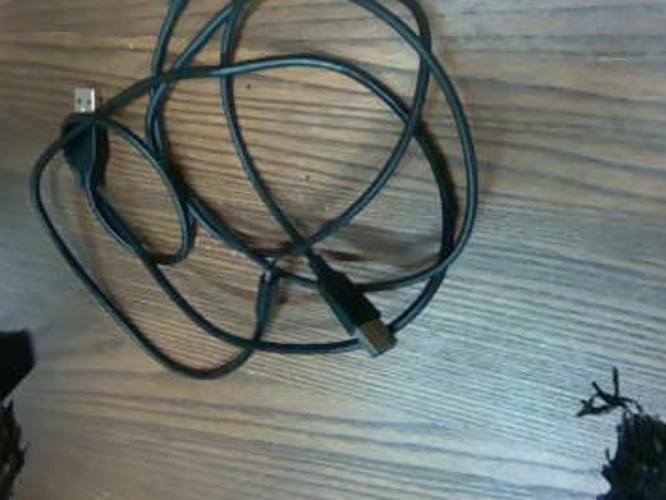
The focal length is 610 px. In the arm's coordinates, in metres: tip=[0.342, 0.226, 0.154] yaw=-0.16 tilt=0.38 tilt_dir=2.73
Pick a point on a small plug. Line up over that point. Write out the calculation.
Small plug: pixel (348, 301)
Spot straight below the gripper: (466, 197)
Error right in the image ≈ -0.040 m
Error up in the image ≈ -0.046 m
Image right, in the arm's axes = (cos(yaw), sin(yaw)) = (cos(-0.16), sin(-0.16)) = (0.987, -0.159)
Image up, in the arm's axes = (-sin(yaw), cos(yaw)) = (0.159, 0.987)
Move = error right * image right + error up * image up = -0.040 * (0.987, -0.159) + (-0.046) * (0.159, 0.987) = (-0.047, -0.039) m
New position = tip + move = (0.342, 0.226) + (-0.047, -0.039) = (0.295, 0.187) m
Length of the move = sqrt((-0.047)^2 + (-0.039)^2) = 0.061 m
Lined up already (within 0.02 m)? 0.061 >= 0.02, so no
